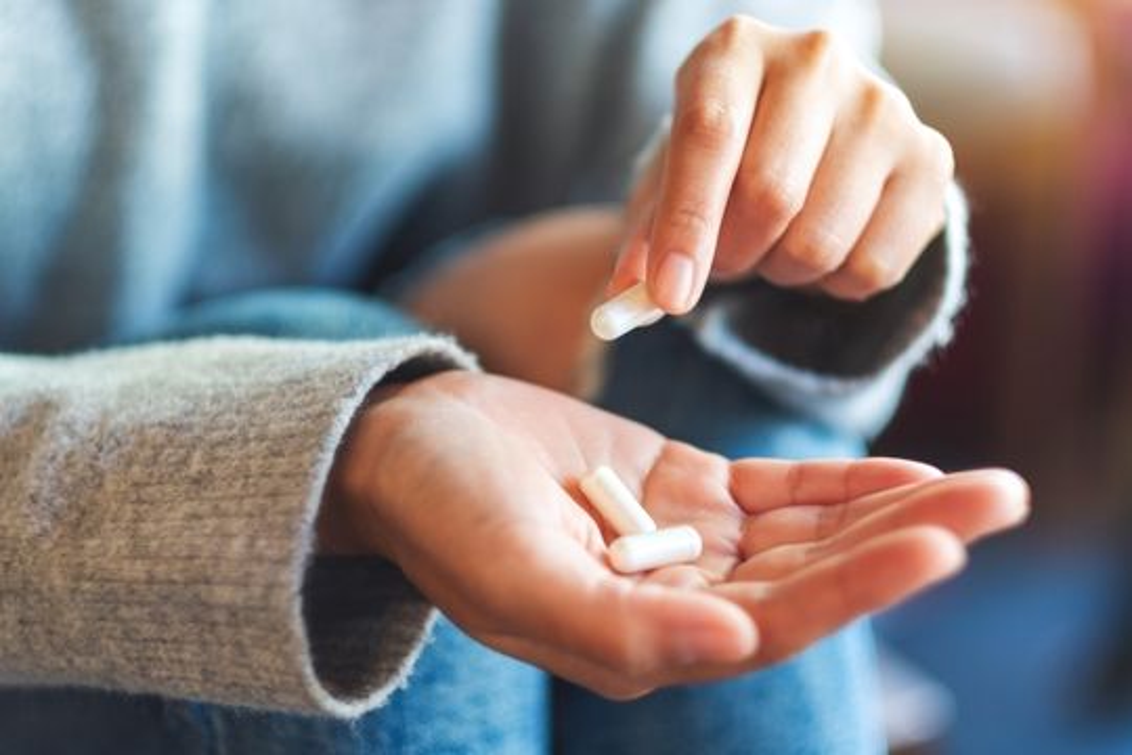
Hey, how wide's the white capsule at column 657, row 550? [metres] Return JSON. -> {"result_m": 0.007}
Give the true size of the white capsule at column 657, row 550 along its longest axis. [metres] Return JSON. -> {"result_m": 0.020}
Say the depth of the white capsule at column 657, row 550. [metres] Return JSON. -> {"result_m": 0.429}
